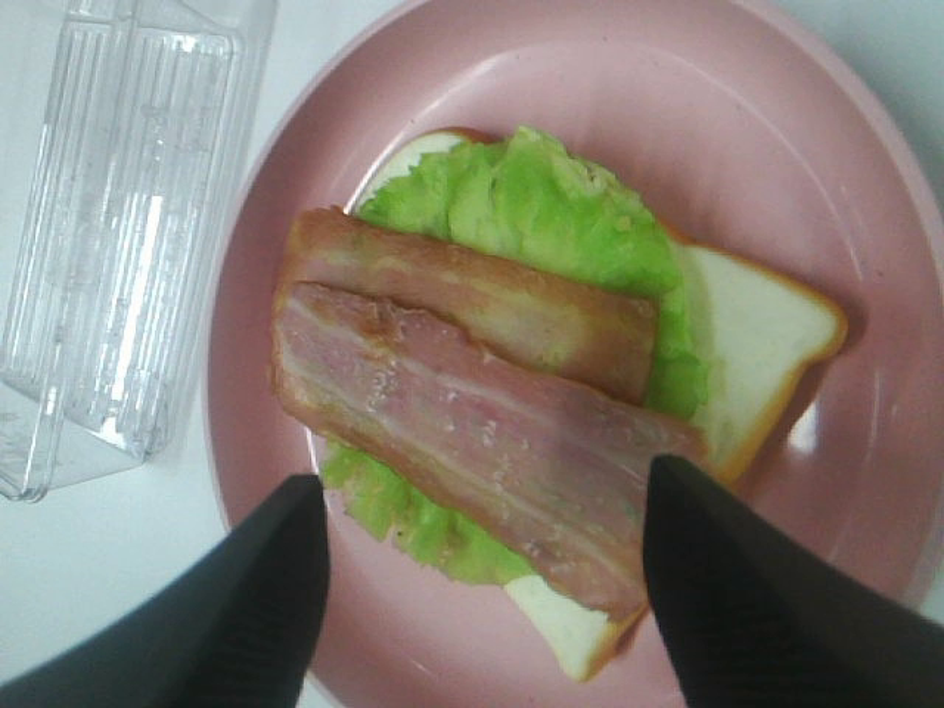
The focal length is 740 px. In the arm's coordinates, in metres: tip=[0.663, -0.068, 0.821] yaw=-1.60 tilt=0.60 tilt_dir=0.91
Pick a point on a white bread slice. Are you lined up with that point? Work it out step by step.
White bread slice: at (752, 331)
Where the gripper would land if lowered vertically: (581, 460)
Gap right in the image ≈ 0.034 m
Gap up in the image ≈ 0.030 m
Image right, in the arm's axes = (cos(yaw), sin(yaw)) = (cos(-1.60), sin(-1.60)) = (-0.029, -1.000)
Image up, in the arm's axes = (-sin(yaw), cos(yaw)) = (1.000, -0.029)
Move = gap right * image right + gap up * image up = 0.034 * (-0.029, -1.000) + 0.030 * (1.000, -0.029) = (0.029, -0.035) m
Target = tip + move = (0.663, -0.068) + (0.029, -0.035) = (0.692, -0.103) m
Distance to move = sqrt(0.029^2 + (-0.035)^2) = 0.045 m
Lined up (within 0.02 m)? 0.045 >= 0.02, so no
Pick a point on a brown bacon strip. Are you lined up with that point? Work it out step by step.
Brown bacon strip: at (487, 289)
Where the gripper would land if lowered vertically: (581, 460)
Gap right in the image ≈ -0.030 m
Gap up in the image ≈ 0.039 m
Image right, in the arm's axes = (cos(yaw), sin(yaw)) = (cos(-1.60), sin(-1.60)) = (-0.029, -1.000)
Image up, in the arm's axes = (-sin(yaw), cos(yaw)) = (1.000, -0.029)
Move = gap right * image right + gap up * image up = -0.030 * (-0.029, -1.000) + 0.039 * (1.000, -0.029) = (0.040, 0.029) m
Target = tip + move = (0.663, -0.068) + (0.040, 0.029) = (0.703, -0.039) m
Distance to move = sqrt(0.040^2 + 0.029^2) = 0.049 m
Lined up (within 0.02 m)? 0.049 >= 0.02, so no
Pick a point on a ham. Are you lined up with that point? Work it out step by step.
Ham: at (487, 427)
Where the gripper would land if lowered vertically: (581, 460)
Gap right in the image ≈ -0.025 m
Gap up in the image ≈ 0.005 m
Image right, in the arm's axes = (cos(yaw), sin(yaw)) = (cos(-1.60), sin(-1.60)) = (-0.029, -1.000)
Image up, in the arm's axes = (-sin(yaw), cos(yaw)) = (1.000, -0.029)
Move = gap right * image right + gap up * image up = -0.025 * (-0.029, -1.000) + 0.005 * (1.000, -0.029) = (0.006, 0.025) m
Target = tip + move = (0.663, -0.068) + (0.006, 0.025) = (0.669, -0.043) m
Distance to move = sqrt(0.006^2 + 0.025^2) = 0.026 m
Lined up (within 0.02 m)? 0.026 >= 0.02, so no
